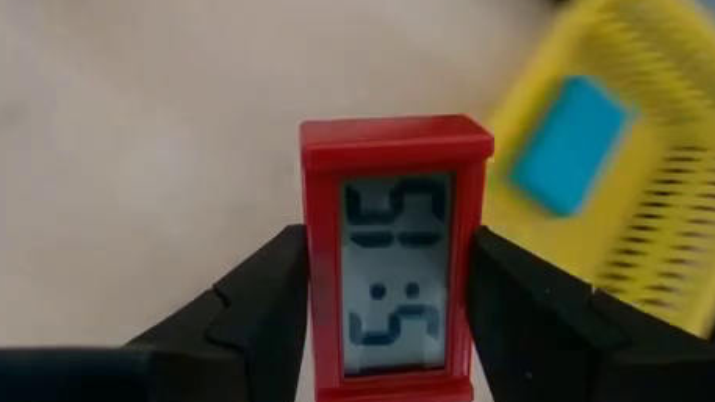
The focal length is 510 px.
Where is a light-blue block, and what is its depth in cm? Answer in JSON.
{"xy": [573, 141], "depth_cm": 24.1}
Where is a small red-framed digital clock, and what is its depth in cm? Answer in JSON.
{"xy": [396, 166], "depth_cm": 9.5}
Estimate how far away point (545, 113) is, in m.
0.247
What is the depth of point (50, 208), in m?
0.209
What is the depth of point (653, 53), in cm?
23.6
